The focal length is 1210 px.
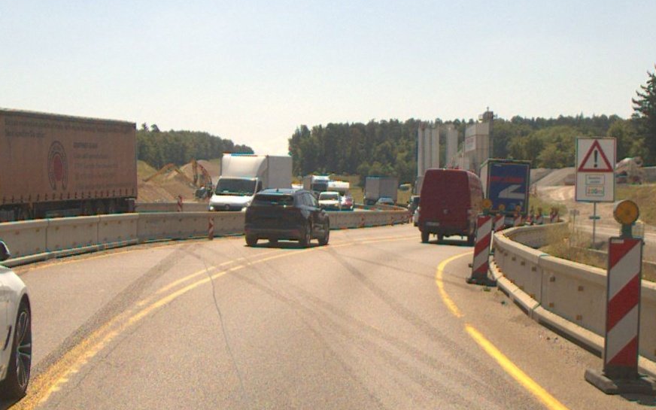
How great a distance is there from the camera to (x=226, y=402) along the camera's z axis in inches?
352

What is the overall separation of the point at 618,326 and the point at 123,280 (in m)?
11.1

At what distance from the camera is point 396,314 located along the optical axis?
15820 millimetres

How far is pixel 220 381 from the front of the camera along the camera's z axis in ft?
32.4

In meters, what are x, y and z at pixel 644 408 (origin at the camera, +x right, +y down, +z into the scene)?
(2.38, 1.47, 9.38)

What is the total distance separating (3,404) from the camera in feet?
25.3

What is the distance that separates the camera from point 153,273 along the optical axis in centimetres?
2194

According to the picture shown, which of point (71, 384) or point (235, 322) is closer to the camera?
point (71, 384)

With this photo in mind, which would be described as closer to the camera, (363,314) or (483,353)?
(483,353)

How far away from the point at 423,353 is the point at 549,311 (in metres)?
3.60

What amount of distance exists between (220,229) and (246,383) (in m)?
31.1

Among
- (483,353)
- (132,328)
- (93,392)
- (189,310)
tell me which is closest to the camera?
(93,392)

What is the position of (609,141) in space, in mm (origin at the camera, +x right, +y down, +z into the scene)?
(9100, -1993, 40002)

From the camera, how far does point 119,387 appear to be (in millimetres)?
9227

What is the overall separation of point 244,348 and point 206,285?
25.3 ft

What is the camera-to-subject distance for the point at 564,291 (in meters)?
14.7

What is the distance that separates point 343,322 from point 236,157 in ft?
130

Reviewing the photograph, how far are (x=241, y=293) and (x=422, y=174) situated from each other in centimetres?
2658

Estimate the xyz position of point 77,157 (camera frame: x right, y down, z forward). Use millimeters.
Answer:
(-9078, -1632, 43605)

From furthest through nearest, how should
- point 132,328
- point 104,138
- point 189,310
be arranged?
point 104,138 > point 189,310 > point 132,328

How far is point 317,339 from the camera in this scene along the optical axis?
1283 cm

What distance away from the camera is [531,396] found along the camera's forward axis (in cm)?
975

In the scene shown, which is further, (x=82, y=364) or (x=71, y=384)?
(x=82, y=364)
